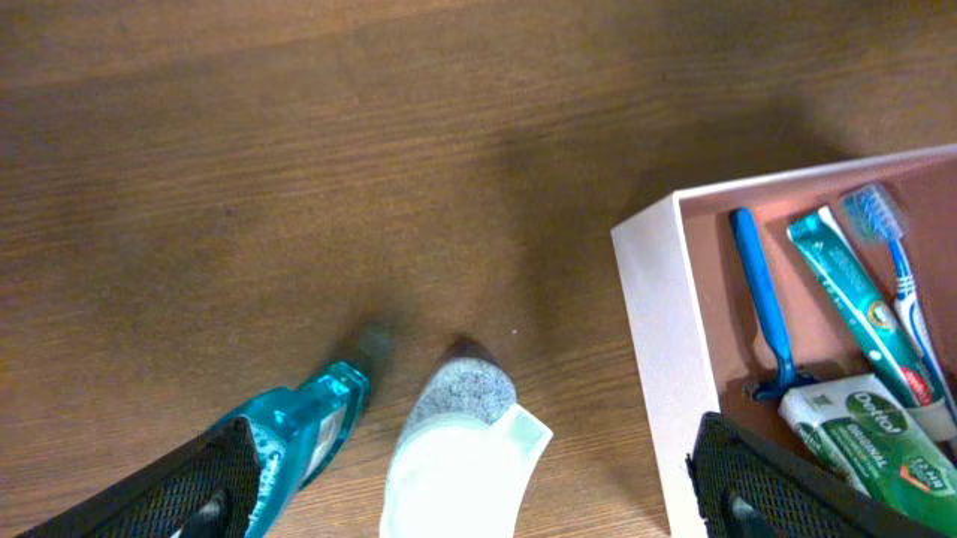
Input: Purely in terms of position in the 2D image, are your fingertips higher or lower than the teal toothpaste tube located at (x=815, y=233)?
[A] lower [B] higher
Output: [A]
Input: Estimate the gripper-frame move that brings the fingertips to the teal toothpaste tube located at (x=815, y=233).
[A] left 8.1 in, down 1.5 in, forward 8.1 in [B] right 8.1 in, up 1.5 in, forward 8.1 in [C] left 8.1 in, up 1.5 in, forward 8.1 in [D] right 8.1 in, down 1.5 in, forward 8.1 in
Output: [D]
